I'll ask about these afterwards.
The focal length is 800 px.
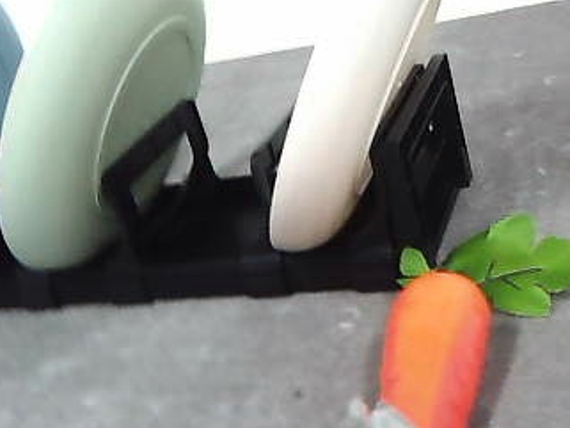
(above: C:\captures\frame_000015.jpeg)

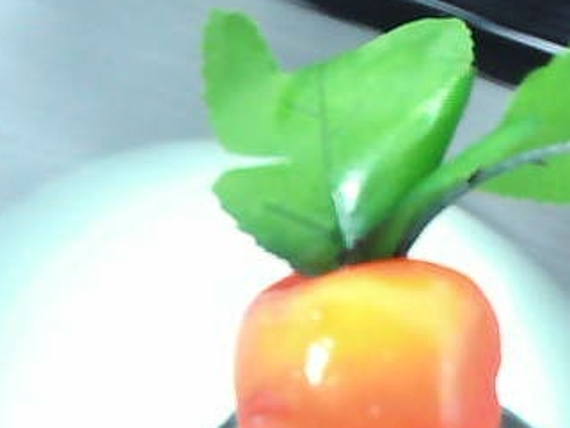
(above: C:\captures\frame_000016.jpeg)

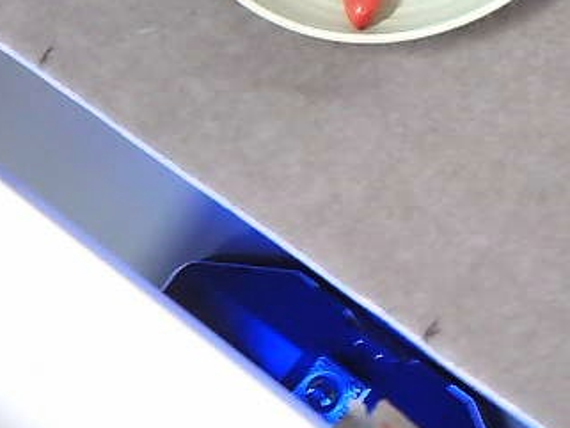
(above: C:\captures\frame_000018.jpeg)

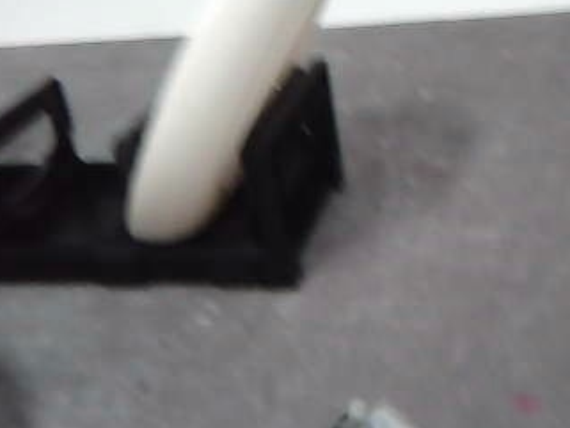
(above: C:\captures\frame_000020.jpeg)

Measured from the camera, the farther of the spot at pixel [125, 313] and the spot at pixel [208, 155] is the spot at pixel [125, 313].
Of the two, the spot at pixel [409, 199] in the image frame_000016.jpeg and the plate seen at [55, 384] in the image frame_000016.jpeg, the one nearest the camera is the spot at pixel [409, 199] in the image frame_000016.jpeg.
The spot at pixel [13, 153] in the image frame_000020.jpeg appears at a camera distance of fifty-eight centimetres.
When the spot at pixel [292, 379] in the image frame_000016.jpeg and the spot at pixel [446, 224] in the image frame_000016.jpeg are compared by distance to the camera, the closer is the spot at pixel [292, 379] in the image frame_000016.jpeg.
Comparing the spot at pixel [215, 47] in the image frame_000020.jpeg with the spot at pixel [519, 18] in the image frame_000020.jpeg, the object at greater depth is the spot at pixel [519, 18] in the image frame_000020.jpeg.
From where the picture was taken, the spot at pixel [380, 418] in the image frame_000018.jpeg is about twelve centimetres away.
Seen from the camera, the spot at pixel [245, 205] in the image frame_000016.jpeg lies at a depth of twelve centimetres.
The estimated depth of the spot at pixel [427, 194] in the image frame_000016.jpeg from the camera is twelve centimetres.
